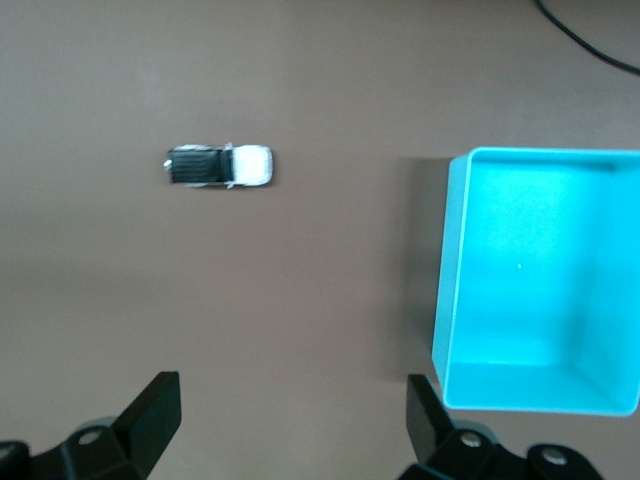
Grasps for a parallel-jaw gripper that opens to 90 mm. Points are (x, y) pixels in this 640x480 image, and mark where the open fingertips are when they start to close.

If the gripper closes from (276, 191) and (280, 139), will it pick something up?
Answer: No

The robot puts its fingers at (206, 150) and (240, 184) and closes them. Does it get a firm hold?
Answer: No

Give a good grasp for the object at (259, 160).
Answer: [[219, 139], [221, 191]]

